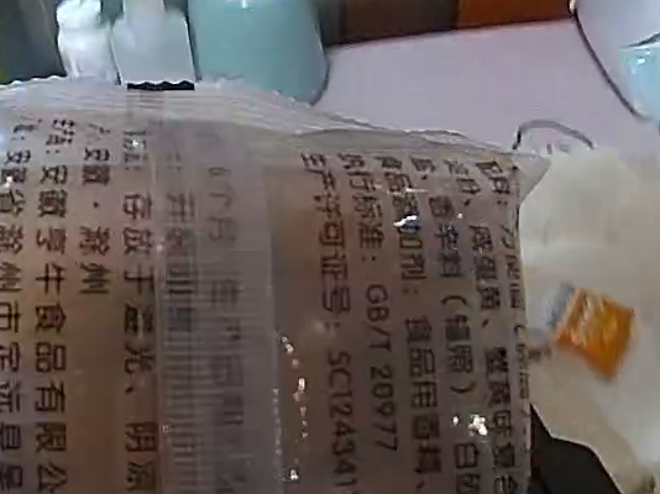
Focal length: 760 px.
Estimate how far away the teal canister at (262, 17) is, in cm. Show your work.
Actual span ≈ 10.1 cm
Edges: (189, 31), (315, 8)
Span in the image = √((315 − 189)² + (31 − 8)²) = 128 px
Distance from the camera = focal length × actual span ÷ span in the image = 760 × 10.1 ÷ 128 = 60.0 cm
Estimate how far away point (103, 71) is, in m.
0.618
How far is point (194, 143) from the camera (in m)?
0.091
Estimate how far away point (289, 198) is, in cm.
8.8
